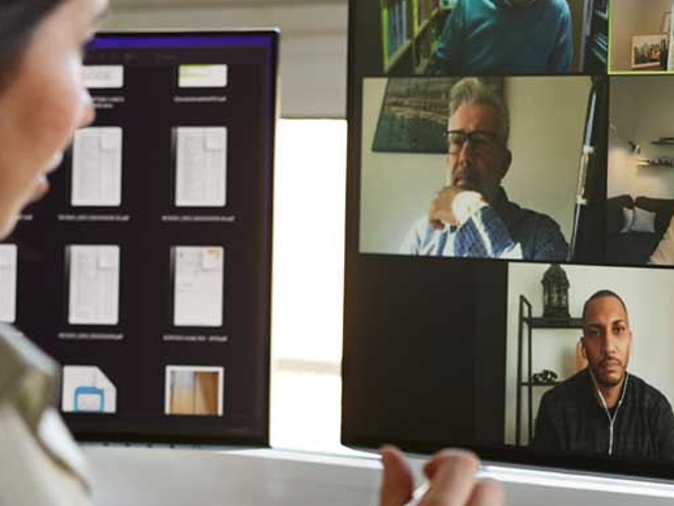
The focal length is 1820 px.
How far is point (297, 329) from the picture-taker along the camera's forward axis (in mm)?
2121

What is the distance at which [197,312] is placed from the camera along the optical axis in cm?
156

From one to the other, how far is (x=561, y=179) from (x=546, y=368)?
141mm

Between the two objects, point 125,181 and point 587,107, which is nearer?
point 587,107

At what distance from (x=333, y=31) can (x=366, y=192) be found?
1.63ft

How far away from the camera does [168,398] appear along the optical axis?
62.1 inches

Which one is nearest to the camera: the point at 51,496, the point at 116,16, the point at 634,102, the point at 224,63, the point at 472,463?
the point at 51,496

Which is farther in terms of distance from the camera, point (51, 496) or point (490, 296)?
point (490, 296)

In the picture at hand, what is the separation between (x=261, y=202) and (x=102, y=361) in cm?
21

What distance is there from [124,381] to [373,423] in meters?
0.26

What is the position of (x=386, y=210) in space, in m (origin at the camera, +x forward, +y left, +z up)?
(1.43, -0.04, 0.03)

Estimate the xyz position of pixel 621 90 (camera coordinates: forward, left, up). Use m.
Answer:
(1.31, -0.21, 0.12)

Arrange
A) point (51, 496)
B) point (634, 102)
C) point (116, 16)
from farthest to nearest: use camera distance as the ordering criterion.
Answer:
point (116, 16), point (634, 102), point (51, 496)

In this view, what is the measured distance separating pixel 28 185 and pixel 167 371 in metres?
0.61

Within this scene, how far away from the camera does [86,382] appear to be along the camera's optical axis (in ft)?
5.26

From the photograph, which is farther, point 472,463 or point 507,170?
point 507,170

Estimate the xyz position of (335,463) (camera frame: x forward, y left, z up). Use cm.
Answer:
(186, 0, -21)

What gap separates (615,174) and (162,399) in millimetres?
477

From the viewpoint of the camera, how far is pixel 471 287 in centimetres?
139

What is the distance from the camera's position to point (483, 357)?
54.5 inches

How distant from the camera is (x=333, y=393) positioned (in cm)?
203

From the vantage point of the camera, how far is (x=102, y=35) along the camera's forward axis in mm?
1574

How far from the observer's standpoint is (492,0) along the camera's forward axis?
4.49ft
